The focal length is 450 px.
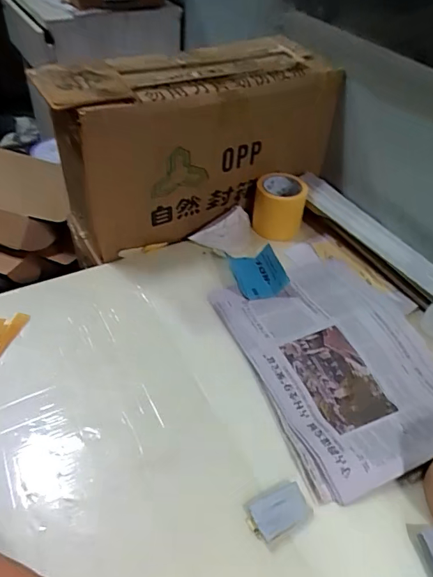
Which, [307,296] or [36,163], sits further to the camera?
[36,163]

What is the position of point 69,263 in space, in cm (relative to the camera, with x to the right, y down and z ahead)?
(-37.0, -6.3, 112.4)

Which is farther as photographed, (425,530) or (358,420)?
(358,420)

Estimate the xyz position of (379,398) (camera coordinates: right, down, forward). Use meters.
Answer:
(0.240, 0.163, 0.662)

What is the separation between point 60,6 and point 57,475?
59.69 inches

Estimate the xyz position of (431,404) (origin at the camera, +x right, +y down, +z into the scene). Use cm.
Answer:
(31.1, 16.9, 64.8)

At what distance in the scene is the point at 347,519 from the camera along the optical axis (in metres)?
0.54

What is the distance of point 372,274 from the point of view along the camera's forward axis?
0.88 m

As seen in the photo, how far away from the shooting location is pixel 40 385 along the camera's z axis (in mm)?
652

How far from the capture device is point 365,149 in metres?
1.19

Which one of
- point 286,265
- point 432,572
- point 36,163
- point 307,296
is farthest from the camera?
point 36,163

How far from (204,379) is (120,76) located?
0.56 metres

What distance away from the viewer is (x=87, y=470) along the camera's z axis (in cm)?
57.7

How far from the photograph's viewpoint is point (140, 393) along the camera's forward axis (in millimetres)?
657

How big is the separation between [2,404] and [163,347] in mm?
244

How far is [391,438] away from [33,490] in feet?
1.53

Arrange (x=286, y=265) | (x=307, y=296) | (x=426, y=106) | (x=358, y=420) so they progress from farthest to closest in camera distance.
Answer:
1. (x=426, y=106)
2. (x=286, y=265)
3. (x=307, y=296)
4. (x=358, y=420)

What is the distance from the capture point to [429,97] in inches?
43.20

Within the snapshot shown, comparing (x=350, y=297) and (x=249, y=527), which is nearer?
(x=249, y=527)

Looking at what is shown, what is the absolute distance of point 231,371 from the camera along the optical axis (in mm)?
684

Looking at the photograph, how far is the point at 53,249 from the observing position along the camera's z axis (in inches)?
44.06

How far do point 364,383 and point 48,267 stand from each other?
0.80 m

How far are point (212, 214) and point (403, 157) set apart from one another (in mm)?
664
